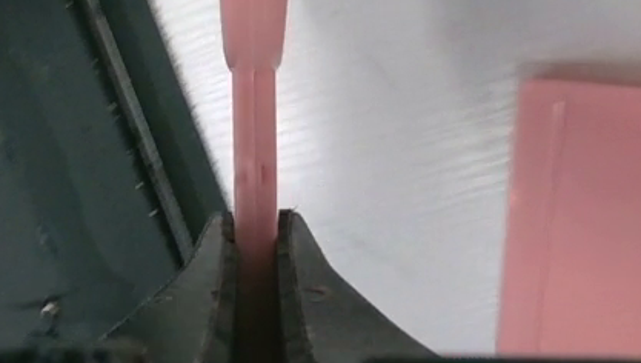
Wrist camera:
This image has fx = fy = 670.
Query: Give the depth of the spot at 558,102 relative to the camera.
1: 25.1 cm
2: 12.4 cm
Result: 1: 25.1 cm
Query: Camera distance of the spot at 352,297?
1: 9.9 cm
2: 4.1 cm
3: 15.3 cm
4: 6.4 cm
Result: 1: 9.9 cm
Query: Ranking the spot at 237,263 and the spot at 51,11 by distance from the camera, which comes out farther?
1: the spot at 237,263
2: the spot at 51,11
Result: 2: the spot at 51,11
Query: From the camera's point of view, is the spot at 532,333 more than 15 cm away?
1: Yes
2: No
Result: 1: Yes
